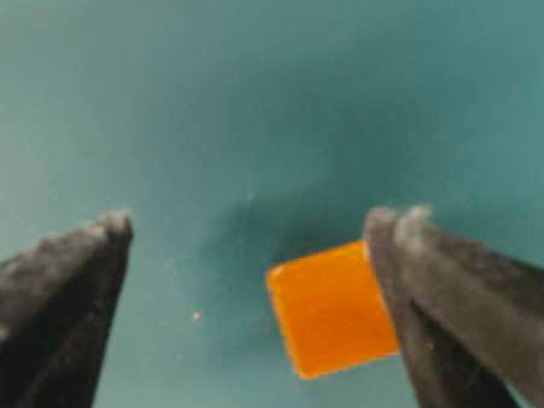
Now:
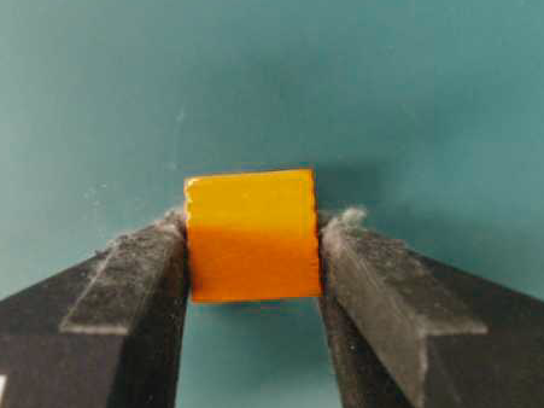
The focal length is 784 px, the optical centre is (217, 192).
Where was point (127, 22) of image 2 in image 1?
[210, 86]
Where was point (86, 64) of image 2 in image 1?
[171, 123]
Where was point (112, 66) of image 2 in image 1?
[196, 126]
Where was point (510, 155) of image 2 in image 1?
out of view
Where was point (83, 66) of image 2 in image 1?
[169, 125]
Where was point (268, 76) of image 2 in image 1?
[337, 138]
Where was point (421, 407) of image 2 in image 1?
on the gripper
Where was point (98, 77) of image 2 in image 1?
[182, 135]
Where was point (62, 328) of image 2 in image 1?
on the gripper
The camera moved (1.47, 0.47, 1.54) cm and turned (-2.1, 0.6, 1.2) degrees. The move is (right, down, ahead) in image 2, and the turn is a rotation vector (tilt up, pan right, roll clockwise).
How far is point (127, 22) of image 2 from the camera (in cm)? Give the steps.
Match in image 1: (210, 86)
Lens distortion: small
With the camera's turn undone = (210, 86) rotated by (2.1, -0.6, -1.2) degrees = (199, 57)
Shift in x = 199 - 127 = 72 px
Pixels from centre = 199 - 217 = -18 px
Depth = (focal length * move right - pixels from centre * move ahead) / shift = (784 * 1.47 - (-18) * 1.54) / 72 = (1152.48 - (-27.72)) / 72 = 1180.2 / 72 = 16.4 cm
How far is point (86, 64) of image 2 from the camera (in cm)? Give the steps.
Match in image 1: (171, 123)
Lens distortion: small
With the camera's turn undone = (171, 123) rotated by (2.1, -0.6, -1.2) degrees = (161, 95)
Shift in x = 161 - 86 = 75 px
Pixels from centre = 161 - 217 = -56 px
Depth = (focal length * move right - pixels from centre * move ahead) / shift = (784 * 1.47 - (-56) * 1.54) / 75 = (1152.48 - (-86.24)) / 75 = 1238.72 / 75 = 16.5 cm
